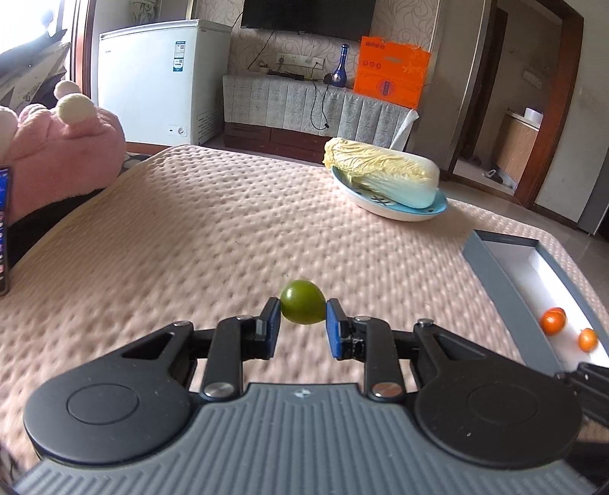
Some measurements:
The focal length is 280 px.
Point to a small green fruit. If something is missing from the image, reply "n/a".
column 302, row 306

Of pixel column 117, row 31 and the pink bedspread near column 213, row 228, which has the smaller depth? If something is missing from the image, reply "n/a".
The pink bedspread near column 213, row 228.

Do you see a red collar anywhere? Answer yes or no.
No.

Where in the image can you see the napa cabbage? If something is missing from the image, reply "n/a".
column 380, row 171

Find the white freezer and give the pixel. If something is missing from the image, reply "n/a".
column 152, row 79

